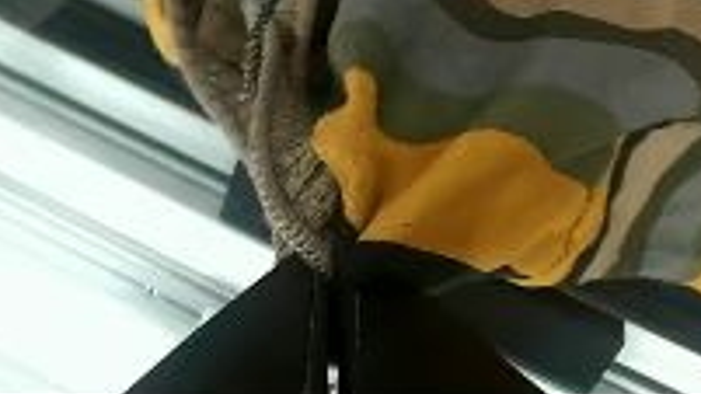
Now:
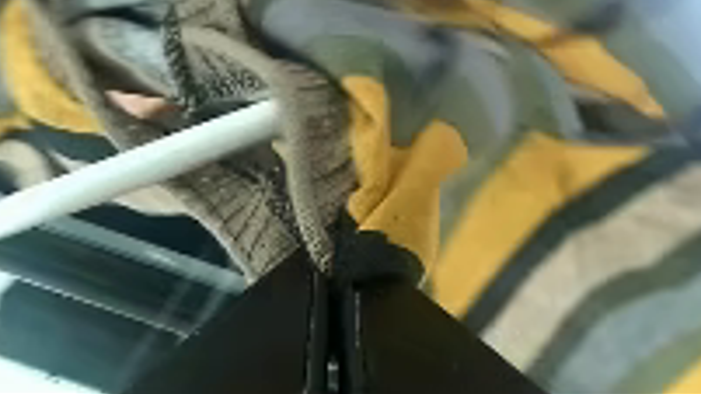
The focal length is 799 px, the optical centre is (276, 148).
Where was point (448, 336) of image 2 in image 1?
on the gripper
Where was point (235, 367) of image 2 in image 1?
on the gripper
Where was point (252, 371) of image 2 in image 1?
on the gripper
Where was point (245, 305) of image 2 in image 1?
on the gripper
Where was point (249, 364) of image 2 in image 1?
on the gripper
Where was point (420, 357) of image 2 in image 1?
on the gripper
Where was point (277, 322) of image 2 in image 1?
on the gripper
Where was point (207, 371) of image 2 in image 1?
on the gripper
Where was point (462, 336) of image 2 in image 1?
on the gripper
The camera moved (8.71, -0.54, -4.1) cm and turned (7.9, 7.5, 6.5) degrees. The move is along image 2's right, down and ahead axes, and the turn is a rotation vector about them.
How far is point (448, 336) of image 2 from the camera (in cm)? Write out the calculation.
Match in image 1: it moves with the camera, so can't triangulate
Depth: about 11.8 cm
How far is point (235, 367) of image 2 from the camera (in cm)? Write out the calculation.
Match in image 1: it moves with the camera, so can't triangulate
Depth: about 10.6 cm
